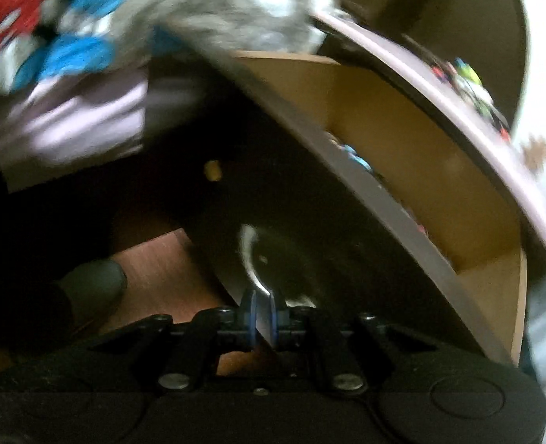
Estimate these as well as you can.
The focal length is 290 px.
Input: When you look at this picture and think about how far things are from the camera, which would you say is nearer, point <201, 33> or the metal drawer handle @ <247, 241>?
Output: metal drawer handle @ <247, 241>
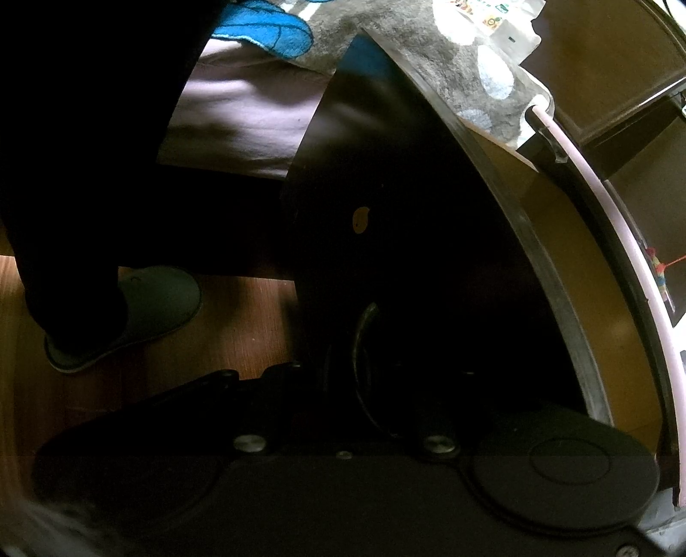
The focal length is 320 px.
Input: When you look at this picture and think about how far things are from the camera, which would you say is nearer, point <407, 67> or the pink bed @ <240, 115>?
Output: point <407, 67>
